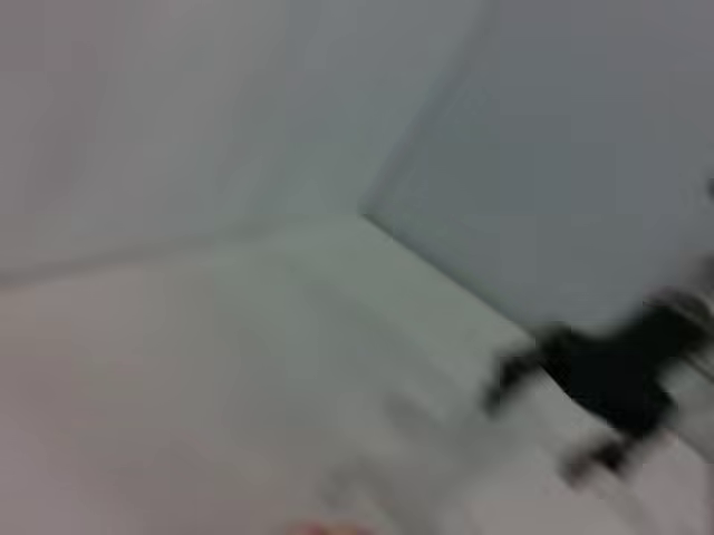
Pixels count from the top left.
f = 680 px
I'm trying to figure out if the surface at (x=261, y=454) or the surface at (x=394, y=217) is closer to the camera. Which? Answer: The surface at (x=261, y=454).
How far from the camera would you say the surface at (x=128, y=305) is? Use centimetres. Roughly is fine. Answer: Approx. 56 cm.
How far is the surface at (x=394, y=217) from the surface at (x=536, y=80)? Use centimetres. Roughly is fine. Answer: Approx. 28 cm.
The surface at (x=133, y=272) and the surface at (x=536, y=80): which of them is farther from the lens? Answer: The surface at (x=536, y=80).
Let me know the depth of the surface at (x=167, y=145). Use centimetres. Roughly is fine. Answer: Approx. 55 cm.
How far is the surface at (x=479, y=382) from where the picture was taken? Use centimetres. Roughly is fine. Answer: Approx. 75 cm.
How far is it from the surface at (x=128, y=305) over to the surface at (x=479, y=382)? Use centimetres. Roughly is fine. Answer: Approx. 39 cm.
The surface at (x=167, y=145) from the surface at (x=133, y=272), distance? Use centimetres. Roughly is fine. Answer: Approx. 12 cm.
